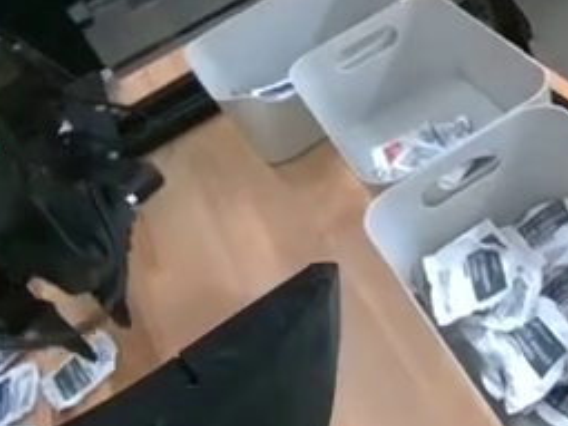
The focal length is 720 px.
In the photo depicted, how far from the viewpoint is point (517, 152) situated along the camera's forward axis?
0.432 meters

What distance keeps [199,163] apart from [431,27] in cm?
24.8

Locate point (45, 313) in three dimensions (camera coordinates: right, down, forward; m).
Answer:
(-0.142, 0.060, 0.486)

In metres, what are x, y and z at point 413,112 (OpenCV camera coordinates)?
(0.108, -0.083, 0.591)

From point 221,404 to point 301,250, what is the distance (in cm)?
47.7

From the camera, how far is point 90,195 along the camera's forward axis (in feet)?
1.485

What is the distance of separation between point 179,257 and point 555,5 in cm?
182.8

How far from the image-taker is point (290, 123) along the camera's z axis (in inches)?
23.79

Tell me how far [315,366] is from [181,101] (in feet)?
2.242

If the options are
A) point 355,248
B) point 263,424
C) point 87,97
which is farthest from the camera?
point 87,97

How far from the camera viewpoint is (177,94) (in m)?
0.767

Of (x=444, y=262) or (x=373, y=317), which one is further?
(x=373, y=317)

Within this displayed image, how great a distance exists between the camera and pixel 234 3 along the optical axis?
10.076ft

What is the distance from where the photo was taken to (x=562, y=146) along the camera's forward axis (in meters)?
0.418

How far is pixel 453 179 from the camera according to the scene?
430 millimetres

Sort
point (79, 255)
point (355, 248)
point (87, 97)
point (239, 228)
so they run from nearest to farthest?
1. point (79, 255)
2. point (355, 248)
3. point (239, 228)
4. point (87, 97)

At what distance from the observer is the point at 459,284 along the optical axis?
1.357 ft

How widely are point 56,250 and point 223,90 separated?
276mm

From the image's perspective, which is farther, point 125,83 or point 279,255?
point 125,83

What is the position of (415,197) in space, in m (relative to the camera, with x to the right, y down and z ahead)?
(0.079, -0.009, 0.429)

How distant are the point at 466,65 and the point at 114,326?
33.7cm

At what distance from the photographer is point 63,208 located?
443 mm

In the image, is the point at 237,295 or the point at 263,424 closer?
the point at 263,424
